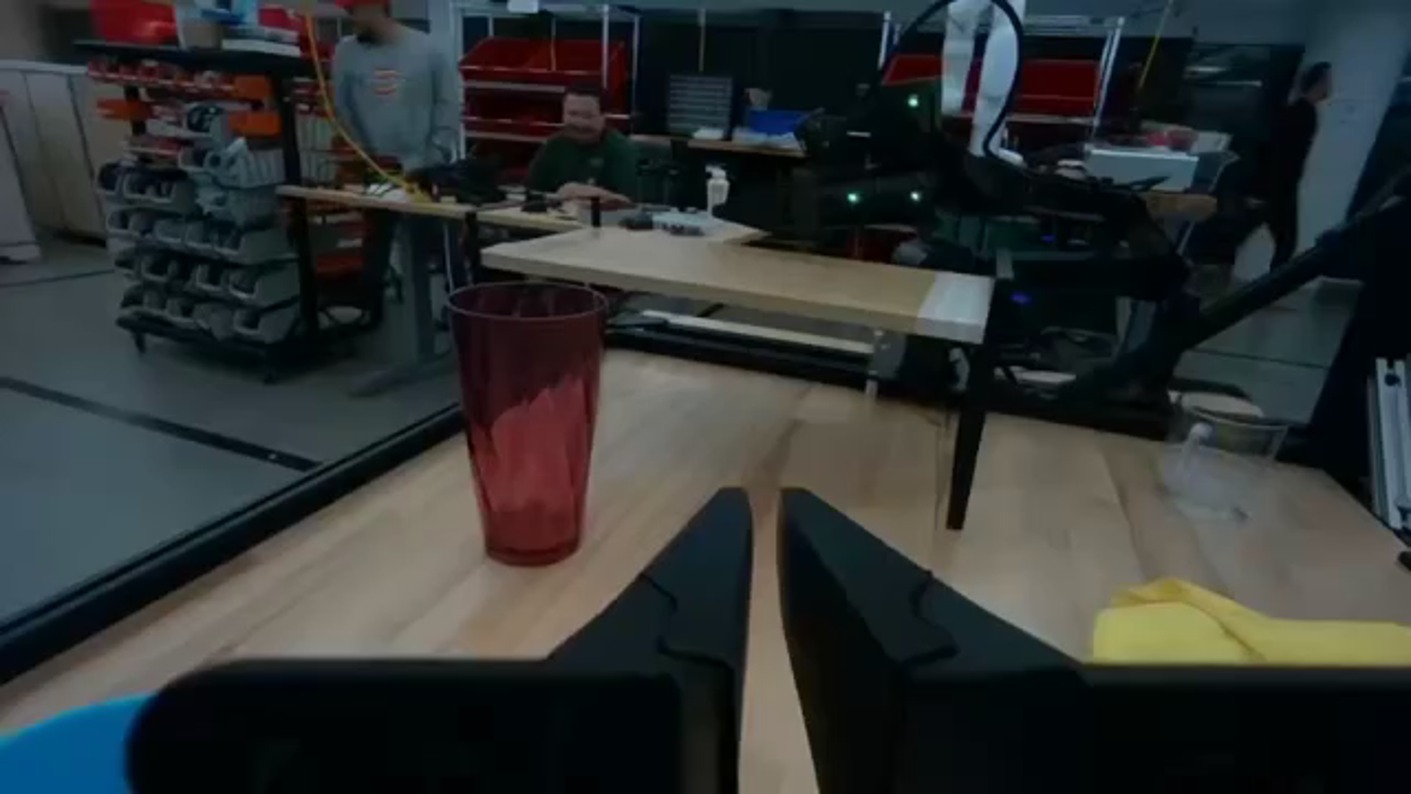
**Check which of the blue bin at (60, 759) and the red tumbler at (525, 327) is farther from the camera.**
The red tumbler.

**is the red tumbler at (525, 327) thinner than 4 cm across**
No.

